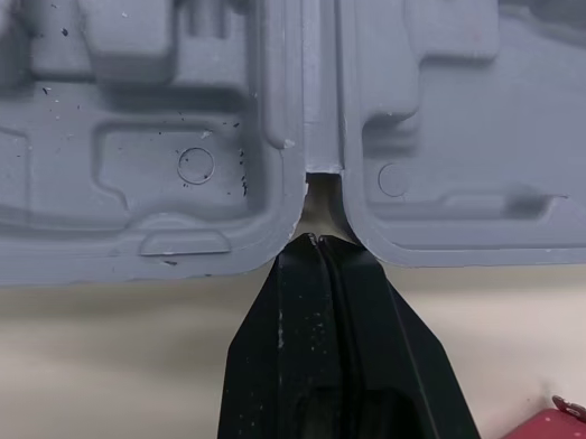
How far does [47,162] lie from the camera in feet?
0.310

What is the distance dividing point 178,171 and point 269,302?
0.044 meters

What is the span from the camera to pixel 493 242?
0.098m

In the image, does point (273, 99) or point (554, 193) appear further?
point (554, 193)

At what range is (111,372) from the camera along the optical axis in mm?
107

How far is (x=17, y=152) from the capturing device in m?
0.093

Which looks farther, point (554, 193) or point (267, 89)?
point (554, 193)

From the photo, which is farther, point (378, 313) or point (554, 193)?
point (554, 193)

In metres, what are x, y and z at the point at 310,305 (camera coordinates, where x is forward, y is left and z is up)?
(0.068, -0.003, -0.013)

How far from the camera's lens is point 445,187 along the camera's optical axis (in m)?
0.113

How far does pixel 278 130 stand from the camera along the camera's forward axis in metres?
0.083

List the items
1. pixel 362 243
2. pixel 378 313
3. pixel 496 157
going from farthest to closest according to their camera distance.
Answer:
pixel 496 157, pixel 362 243, pixel 378 313

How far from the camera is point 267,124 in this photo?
0.273 feet

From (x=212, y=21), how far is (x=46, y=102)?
1.61 inches

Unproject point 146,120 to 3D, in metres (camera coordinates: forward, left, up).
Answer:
(0.100, 0.034, 0.023)

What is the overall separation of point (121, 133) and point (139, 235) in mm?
33

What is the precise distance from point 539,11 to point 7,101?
13.8cm

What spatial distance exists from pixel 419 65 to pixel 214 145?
0.056 meters

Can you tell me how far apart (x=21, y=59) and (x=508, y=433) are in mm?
162

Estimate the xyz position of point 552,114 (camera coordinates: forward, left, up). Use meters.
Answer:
(0.126, -0.075, 0.030)

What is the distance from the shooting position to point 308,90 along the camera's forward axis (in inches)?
3.39

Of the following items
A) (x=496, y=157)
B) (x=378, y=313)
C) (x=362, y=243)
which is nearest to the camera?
(x=378, y=313)

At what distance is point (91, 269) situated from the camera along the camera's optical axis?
0.251 ft
